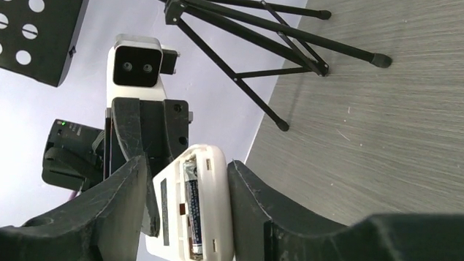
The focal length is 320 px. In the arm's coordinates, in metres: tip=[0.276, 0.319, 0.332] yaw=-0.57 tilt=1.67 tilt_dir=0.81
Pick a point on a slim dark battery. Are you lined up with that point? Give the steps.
Slim dark battery: at (189, 167)
Where the gripper would land if lowered straight down: (186, 164)
Error right in the image ≈ 0.006 m
Error up in the image ≈ -0.008 m
Image right, in the arm's axes = (cos(yaw), sin(yaw)) = (cos(-0.57), sin(-0.57)) = (0.842, -0.540)
Image up, in the arm's axes = (-sin(yaw), cos(yaw)) = (0.540, 0.842)
Move = error right × image right + error up × image up = 0.006 × (0.842, -0.540) + (-0.008) × (0.540, 0.842) = (0.001, -0.010) m
New position = tip + move = (0.276, 0.319) + (0.001, -0.010) = (0.277, 0.309) m
Distance to move = √(0.001² + (-0.010)²) = 0.010 m
Lined up (within 0.02 m)? 0.010 < 0.02, so yes
